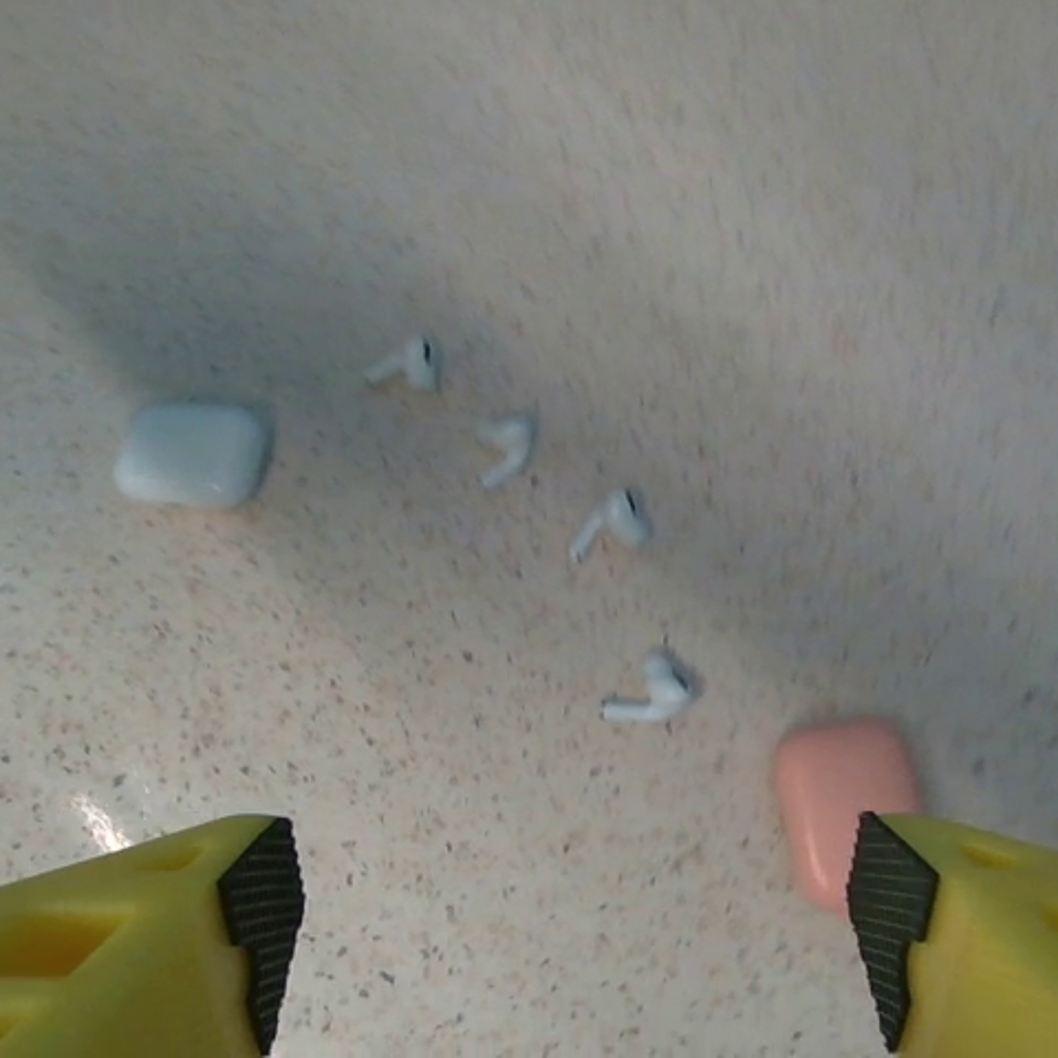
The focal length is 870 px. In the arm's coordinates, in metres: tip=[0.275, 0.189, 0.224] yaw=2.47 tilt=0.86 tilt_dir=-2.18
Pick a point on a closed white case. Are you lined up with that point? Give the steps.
Closed white case: at (192, 455)
Where the gripper would land if it went straight down: (619, 887)
Gap right in the picture ≈ -0.164 m
Gap up in the picture ≈ 0.161 m
Picture right, in the arm's axes = (cos(yaw), sin(yaw)) = (cos(2.47), sin(2.47)) = (-0.783, 0.622)
Picture up, in the arm's axes = (-sin(yaw), cos(yaw)) = (-0.622, -0.783)
Move = gap right × picture right + gap up × picture up = -0.164 × (-0.783, 0.622) + 0.161 × (-0.622, -0.783) = (0.028, -0.228) m
Goal = tip + move = (0.275, 0.189) + (0.028, -0.228) = (0.303, -0.039) m
Distance to move = √(0.028² + (-0.228)²) = 0.230 m
Lined up (within 0.02 m)? 0.230 ≥ 0.02, so no
